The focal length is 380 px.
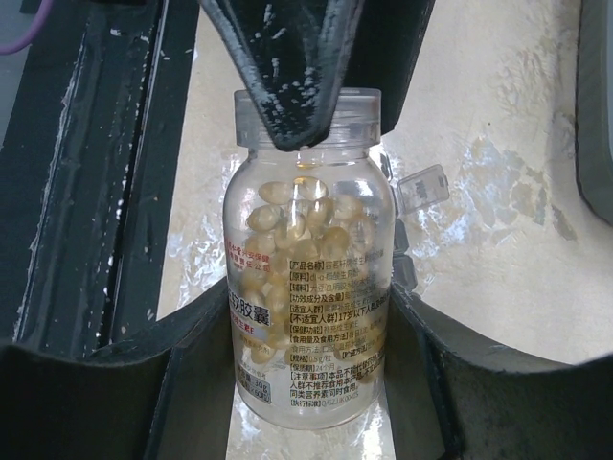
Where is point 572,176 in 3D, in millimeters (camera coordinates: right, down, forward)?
(222, -51, 320)

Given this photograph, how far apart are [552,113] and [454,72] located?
0.094 metres

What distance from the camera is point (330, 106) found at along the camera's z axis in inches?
3.14

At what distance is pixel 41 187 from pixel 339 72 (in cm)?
33.2

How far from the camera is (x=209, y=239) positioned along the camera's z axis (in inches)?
12.16

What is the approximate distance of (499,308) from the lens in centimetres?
29.4

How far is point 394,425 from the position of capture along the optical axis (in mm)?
113

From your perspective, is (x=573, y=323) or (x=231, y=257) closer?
(x=231, y=257)

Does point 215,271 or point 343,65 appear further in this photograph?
point 215,271

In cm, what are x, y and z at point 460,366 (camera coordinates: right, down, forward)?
(2.5, 2.3, 6.5)

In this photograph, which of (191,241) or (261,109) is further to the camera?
(191,241)

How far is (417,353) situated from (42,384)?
74 millimetres

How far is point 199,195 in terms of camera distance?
31.8 cm

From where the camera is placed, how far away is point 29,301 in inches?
11.41

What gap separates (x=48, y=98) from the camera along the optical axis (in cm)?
33.2

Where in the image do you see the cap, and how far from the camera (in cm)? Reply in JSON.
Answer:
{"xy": [369, 115], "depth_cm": 9.5}

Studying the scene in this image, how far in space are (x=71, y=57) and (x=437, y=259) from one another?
1.226ft

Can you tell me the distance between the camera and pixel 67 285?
0.295 meters
